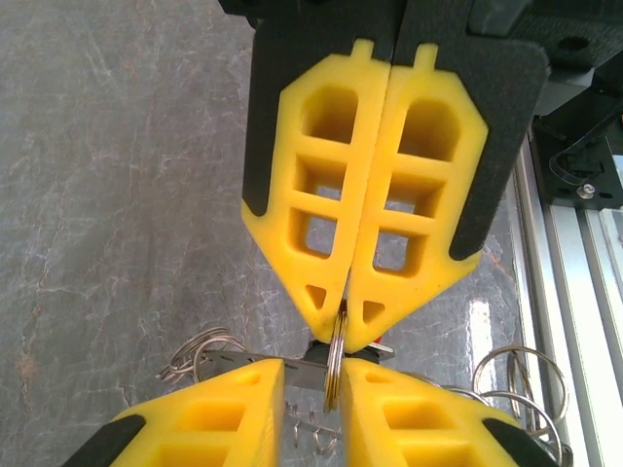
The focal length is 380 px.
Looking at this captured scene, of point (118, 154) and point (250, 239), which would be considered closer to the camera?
point (250, 239)

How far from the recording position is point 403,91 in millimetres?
72

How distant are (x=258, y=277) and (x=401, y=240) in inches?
4.96

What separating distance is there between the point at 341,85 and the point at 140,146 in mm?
374

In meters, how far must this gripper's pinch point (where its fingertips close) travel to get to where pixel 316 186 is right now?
0.05

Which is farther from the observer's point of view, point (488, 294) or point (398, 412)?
point (488, 294)

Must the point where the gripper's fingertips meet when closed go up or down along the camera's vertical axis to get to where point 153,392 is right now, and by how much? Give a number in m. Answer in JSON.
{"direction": "down", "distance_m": 0.077}

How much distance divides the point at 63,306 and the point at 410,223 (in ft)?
1.04

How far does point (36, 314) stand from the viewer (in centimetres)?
30.0

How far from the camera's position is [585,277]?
30.9cm

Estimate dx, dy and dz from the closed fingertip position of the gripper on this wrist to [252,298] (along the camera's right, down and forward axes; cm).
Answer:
(-4.4, 1.6, 21.1)

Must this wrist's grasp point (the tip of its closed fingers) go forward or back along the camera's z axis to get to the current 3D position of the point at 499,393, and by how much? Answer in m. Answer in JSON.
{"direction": "forward", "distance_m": 0.167}

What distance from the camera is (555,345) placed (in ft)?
0.92

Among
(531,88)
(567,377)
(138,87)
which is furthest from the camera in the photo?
(138,87)

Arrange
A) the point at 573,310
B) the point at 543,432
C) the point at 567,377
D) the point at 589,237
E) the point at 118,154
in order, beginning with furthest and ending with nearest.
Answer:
the point at 118,154 > the point at 589,237 > the point at 573,310 > the point at 567,377 > the point at 543,432

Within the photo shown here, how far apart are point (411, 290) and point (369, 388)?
0.075ft

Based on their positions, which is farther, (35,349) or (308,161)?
(35,349)

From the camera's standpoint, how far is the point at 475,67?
0.07 metres

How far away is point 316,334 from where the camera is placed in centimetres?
9.2

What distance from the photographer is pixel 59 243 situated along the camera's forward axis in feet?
1.10

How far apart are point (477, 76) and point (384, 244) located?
0.27 metres

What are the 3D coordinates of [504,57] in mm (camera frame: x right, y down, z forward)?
(35, -31, 66)

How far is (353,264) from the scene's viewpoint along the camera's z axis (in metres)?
0.09

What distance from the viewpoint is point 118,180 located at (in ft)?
1.22

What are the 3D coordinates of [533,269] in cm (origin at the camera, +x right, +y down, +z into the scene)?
(18.9, 2.9, 31.7)

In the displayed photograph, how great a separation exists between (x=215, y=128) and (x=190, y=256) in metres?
0.15

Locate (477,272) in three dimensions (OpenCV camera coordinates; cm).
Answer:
(14.0, 3.1, 31.2)
